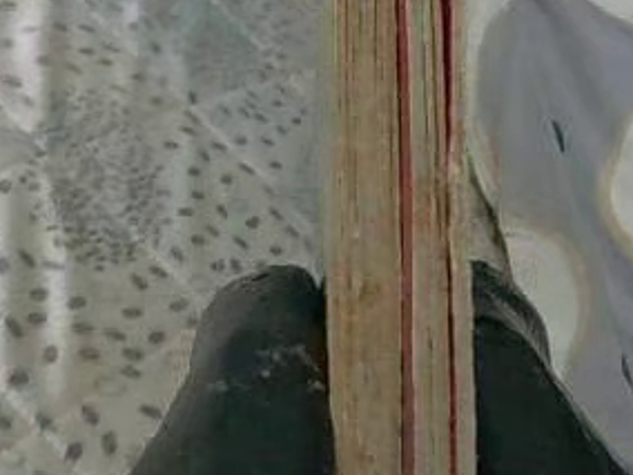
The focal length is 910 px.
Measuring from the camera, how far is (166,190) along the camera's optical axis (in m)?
0.427

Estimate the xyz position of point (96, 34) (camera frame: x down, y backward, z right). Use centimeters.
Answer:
(-10.6, -47.5, -11.5)

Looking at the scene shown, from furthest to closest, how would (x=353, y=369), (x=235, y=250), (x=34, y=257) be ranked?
(x=235, y=250) → (x=34, y=257) → (x=353, y=369)

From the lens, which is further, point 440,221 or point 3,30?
point 3,30

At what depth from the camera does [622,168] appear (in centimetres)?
48.2

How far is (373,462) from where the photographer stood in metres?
0.063

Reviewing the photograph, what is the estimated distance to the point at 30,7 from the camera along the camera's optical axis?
45.9 centimetres

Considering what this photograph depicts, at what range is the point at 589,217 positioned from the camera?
19.23 inches

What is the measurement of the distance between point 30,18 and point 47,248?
0.148 m

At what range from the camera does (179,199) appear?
0.428m

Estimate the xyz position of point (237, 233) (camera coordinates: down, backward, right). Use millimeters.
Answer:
(-2, -437, -39)

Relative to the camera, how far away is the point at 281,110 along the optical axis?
1.736 ft

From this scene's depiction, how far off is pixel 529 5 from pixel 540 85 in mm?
64

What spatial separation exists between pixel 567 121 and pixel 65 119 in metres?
0.281

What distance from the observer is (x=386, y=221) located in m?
0.067

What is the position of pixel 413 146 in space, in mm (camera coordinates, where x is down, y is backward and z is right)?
(-7, -69, 7)

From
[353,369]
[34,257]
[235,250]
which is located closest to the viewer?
[353,369]

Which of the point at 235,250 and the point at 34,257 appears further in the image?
the point at 235,250

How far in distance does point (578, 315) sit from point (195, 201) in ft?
0.688

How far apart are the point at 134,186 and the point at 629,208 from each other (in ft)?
0.817

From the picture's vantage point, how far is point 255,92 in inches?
20.70

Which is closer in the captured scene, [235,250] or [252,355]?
[252,355]

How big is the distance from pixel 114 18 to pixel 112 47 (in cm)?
2.5
